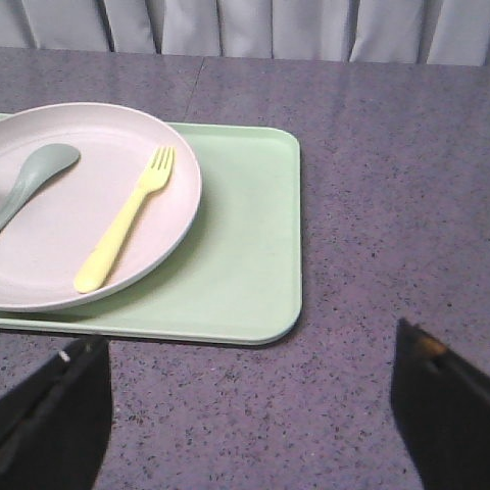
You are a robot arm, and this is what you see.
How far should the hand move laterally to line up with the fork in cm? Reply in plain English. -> I'd say 11.4 centimeters left.
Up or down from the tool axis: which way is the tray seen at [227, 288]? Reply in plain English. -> The gripper should go down.
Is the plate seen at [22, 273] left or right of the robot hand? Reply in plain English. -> Left, as far as I can tell.
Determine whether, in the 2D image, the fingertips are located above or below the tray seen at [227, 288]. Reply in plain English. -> In the 2D image, the fingertips are below the tray seen at [227, 288].
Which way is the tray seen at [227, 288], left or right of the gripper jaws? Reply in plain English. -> Easy: left.
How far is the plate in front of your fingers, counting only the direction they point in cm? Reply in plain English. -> 25.3 centimeters or so.
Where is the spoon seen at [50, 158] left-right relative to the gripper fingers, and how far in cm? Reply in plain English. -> Roughly 18.5 centimeters left.
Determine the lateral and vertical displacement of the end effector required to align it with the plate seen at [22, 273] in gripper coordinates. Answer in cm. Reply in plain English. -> Go 17.0 centimeters left and 9.4 centimeters down.
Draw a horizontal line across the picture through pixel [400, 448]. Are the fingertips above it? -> Yes.
